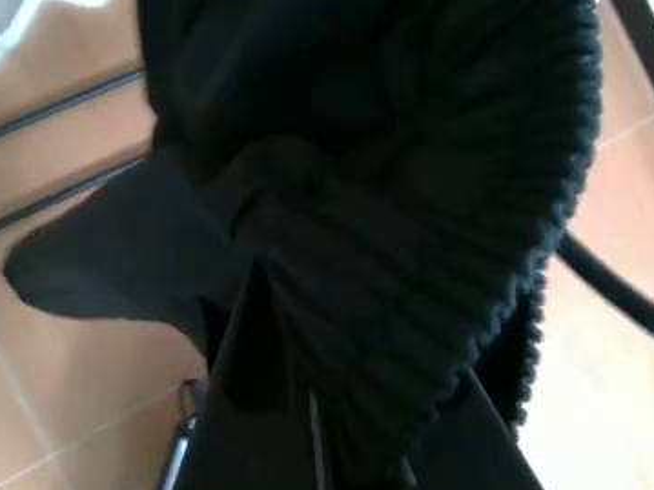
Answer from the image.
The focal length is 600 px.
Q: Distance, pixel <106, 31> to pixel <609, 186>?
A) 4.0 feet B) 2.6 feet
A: A
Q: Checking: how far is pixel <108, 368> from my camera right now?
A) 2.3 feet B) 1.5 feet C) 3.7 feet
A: C
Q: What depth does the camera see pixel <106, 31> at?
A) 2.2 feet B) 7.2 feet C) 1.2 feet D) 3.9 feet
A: D
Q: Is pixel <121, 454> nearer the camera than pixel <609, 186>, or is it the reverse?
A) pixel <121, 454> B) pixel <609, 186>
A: A
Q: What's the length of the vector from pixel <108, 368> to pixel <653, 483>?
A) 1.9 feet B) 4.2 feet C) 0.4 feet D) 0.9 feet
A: B
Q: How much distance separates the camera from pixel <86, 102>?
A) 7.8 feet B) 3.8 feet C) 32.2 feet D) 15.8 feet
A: B
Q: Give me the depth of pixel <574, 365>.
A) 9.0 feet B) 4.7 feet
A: B
